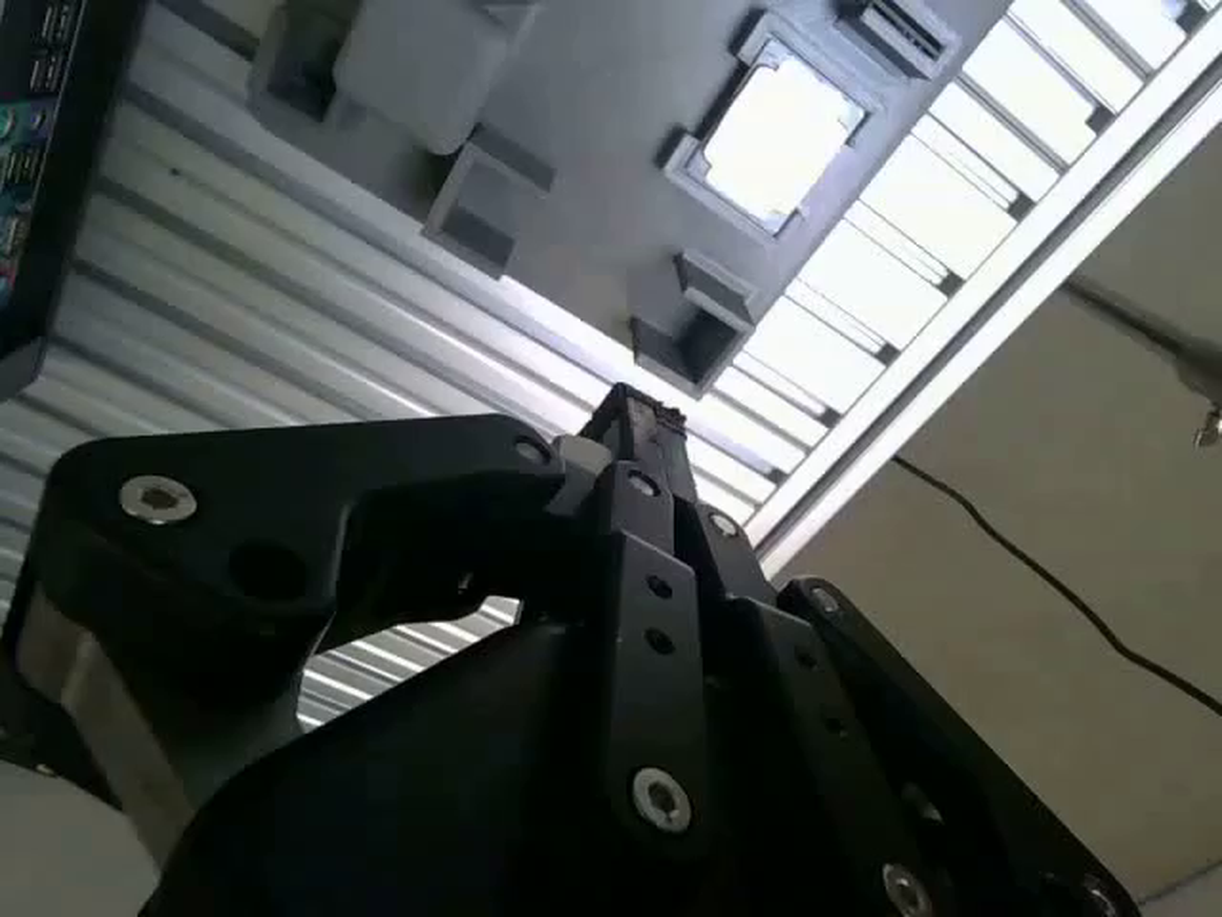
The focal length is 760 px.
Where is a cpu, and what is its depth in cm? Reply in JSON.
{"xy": [774, 140], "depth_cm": 27.7}
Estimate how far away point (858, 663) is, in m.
0.106
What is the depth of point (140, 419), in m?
0.357
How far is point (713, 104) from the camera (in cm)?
28.3
